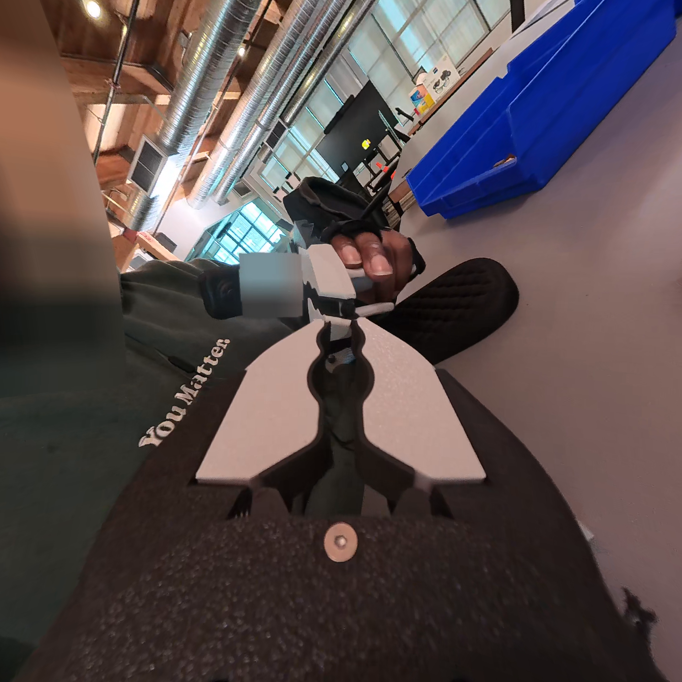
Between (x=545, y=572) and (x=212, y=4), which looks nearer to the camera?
(x=545, y=572)

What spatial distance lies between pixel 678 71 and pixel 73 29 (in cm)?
431.0

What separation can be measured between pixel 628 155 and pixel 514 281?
0.543 ft

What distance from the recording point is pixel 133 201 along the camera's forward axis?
4.003 meters

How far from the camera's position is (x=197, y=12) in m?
3.259

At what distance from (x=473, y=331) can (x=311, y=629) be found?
24.3 centimetres

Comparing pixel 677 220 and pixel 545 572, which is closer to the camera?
pixel 545 572

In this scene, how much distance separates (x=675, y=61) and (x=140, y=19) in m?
4.629

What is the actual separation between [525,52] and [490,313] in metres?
0.539

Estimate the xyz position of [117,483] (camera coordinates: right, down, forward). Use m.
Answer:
(-0.159, 0.101, 0.203)

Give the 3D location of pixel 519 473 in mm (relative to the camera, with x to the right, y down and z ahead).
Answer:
(40, 30, 64)

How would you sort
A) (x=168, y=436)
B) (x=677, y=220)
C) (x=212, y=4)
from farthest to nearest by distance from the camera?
(x=212, y=4) → (x=677, y=220) → (x=168, y=436)

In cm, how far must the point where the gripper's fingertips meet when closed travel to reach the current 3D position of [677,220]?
24.0

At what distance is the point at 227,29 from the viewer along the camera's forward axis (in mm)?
2829

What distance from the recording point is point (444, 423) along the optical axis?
0.076m

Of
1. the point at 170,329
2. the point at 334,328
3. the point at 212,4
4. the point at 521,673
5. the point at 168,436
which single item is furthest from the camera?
the point at 212,4

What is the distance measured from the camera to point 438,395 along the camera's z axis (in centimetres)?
8.5

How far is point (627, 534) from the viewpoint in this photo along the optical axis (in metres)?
0.116

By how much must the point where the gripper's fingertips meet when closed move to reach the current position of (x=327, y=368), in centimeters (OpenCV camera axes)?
(-1.6, 4.3, 20.2)

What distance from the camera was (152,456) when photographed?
6.8 centimetres

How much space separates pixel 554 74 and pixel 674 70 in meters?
0.135

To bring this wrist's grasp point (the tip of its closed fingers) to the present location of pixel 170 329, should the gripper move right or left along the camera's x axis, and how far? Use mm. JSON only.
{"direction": "left", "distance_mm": 185}

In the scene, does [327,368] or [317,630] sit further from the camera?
[327,368]

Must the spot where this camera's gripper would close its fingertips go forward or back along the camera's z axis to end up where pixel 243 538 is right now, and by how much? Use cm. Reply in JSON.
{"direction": "back", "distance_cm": 9.4}

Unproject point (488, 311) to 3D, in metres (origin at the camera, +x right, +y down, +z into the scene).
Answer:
(0.125, -0.025, 0.242)

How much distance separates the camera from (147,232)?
443.8cm

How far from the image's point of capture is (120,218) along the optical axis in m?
4.342
